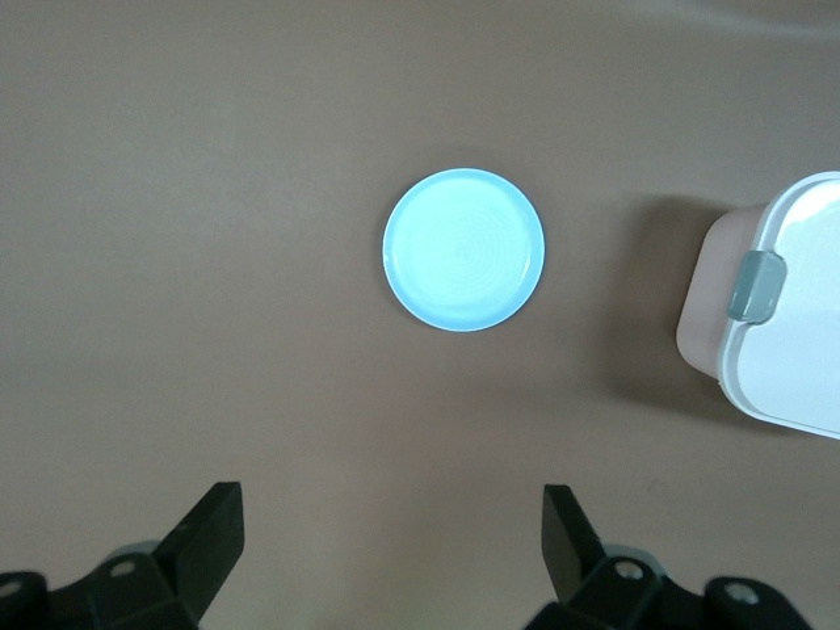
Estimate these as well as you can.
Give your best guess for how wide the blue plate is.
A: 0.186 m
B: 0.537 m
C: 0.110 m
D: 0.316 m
A

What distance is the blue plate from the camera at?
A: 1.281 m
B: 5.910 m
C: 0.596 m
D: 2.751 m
C

